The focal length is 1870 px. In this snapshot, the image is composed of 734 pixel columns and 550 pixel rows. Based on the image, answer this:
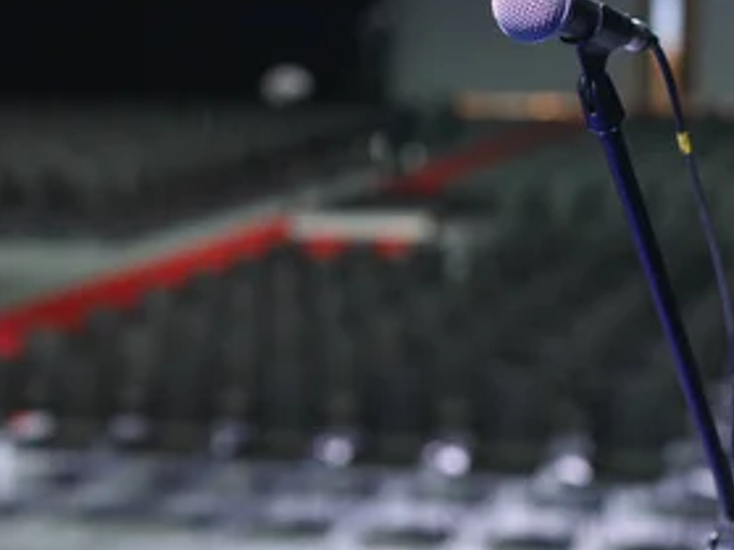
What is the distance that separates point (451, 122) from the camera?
23378mm

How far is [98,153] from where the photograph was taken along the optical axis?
56.9ft

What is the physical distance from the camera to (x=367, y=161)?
2116 cm

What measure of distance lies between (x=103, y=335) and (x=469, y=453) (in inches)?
81.2

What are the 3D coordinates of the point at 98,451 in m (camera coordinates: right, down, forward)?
(-1.19, 0.78, 8.29)

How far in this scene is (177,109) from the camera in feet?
83.5

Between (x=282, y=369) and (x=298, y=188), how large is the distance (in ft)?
39.3

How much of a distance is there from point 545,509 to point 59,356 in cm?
218

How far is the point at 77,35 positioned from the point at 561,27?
2673 centimetres

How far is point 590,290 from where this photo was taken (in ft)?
33.2

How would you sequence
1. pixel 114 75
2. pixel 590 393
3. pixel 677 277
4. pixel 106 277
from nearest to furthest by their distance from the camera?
1. pixel 590 393
2. pixel 677 277
3. pixel 106 277
4. pixel 114 75

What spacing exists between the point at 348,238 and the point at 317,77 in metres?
12.7

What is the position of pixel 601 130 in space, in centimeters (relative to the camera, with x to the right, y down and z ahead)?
(30, -18, 236)

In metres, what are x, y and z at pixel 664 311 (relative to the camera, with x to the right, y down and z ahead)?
(0.39, 0.05, 2.43)

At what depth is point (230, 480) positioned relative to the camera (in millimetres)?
8398

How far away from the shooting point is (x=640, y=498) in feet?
25.7

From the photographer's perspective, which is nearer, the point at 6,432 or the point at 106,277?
the point at 6,432

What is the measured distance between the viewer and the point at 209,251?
15587 millimetres

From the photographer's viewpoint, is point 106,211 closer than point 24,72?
Yes

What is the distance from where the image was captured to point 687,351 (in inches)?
95.9

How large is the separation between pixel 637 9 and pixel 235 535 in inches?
823

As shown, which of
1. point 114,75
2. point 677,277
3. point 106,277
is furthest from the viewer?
point 114,75

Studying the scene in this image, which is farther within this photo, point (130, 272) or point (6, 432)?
point (130, 272)
